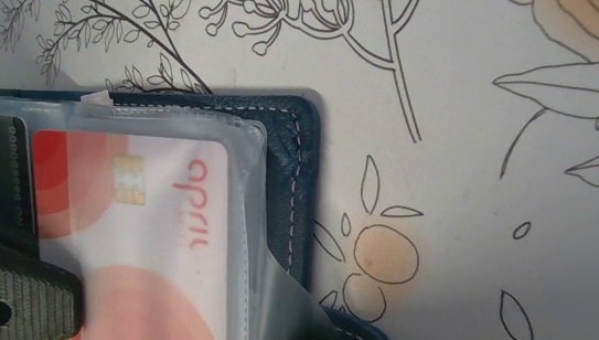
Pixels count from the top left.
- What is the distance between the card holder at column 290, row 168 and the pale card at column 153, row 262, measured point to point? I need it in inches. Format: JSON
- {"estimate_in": 1.6}
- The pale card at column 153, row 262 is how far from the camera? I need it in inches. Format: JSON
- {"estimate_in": 4.2}
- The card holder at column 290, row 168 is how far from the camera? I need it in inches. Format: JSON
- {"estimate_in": 3.6}
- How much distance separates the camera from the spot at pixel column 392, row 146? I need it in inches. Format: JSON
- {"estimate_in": 3.3}
